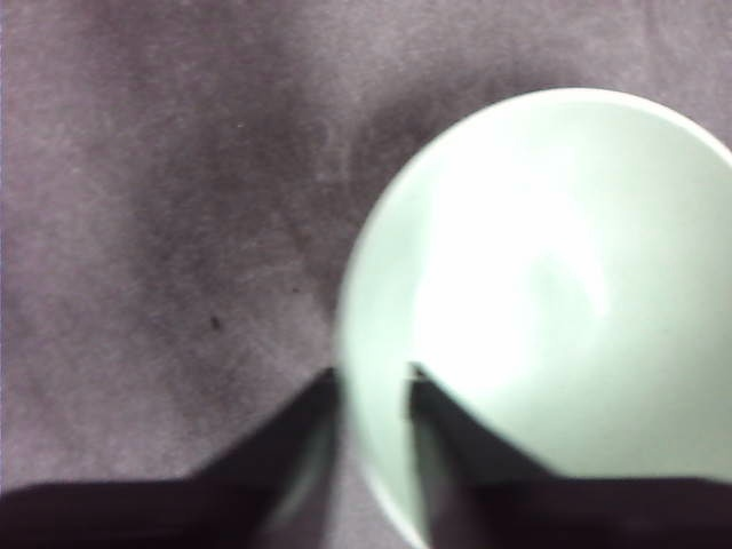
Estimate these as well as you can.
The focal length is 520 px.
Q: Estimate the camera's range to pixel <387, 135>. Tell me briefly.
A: Looks like 188 millimetres.
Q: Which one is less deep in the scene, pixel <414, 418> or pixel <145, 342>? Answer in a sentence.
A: Pixel <414, 418> is nearer.
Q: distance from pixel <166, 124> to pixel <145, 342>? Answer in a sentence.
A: They're about 73 millimetres apart.
